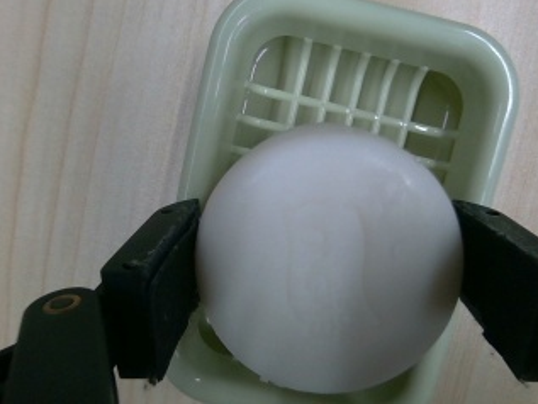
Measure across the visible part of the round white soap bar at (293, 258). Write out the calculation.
Actual size ≈ 5.6 cm
Opposite edges: (197, 258), (460, 258)
Apparent size = 460 - 197 = 263 px
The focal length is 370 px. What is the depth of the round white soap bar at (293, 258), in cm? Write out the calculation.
Distance from the camera = focal length × actual size / apparent size = 370 × 5.6 / 263 = 7.9 cm
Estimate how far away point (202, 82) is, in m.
0.100
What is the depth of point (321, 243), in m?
0.073
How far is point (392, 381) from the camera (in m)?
0.115
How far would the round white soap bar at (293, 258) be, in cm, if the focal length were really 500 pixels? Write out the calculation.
Distance from the camera = focal length × actual size / apparent size = 500 × 5.6 / 263 = 10.6 cm
